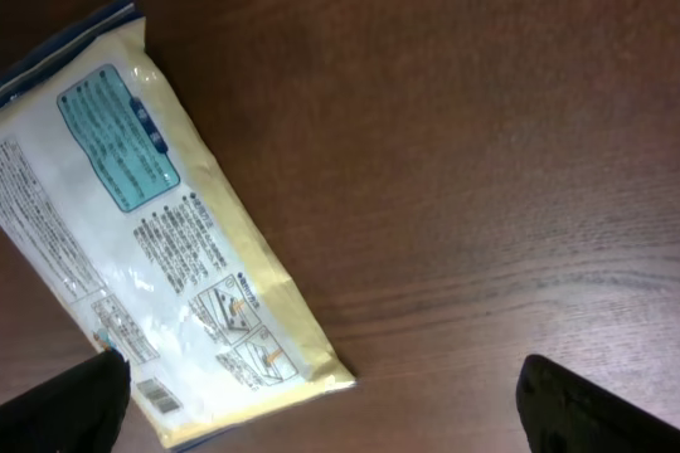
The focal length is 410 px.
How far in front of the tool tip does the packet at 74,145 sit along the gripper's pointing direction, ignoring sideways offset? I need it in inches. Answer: about 4.5 inches
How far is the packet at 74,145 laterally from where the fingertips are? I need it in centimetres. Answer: 11.5 centimetres to the left
